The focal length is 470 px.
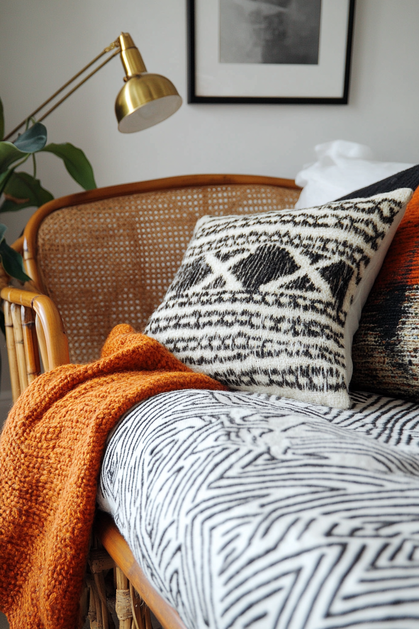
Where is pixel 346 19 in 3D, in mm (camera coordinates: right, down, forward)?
(436, -938, 1514)

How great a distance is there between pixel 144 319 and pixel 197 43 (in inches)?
34.7

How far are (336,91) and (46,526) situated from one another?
5.02ft

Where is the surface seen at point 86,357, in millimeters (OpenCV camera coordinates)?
(-308, 107, 1188)

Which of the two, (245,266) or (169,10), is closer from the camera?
(245,266)

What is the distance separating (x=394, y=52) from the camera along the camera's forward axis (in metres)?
1.59

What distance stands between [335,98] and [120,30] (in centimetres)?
72

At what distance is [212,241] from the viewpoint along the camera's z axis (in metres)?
0.84

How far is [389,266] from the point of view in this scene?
757 mm

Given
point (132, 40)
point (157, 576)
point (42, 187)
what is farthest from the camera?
point (42, 187)

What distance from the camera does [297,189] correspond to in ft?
4.46

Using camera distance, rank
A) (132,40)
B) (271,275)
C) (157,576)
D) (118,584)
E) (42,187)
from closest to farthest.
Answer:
(157,576) < (118,584) < (271,275) < (132,40) < (42,187)

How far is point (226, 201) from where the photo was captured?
1.30 m

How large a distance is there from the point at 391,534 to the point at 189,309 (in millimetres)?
505

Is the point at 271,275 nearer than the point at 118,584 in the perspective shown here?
No

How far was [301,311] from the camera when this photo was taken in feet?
2.19

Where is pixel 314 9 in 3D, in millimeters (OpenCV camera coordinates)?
(331, -958, 1491)

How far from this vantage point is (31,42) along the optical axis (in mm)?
1409

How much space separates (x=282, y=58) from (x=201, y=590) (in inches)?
61.3

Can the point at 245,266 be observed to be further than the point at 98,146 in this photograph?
No

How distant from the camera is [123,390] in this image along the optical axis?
612mm

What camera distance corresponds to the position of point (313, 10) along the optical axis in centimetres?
149

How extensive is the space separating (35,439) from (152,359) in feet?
0.68
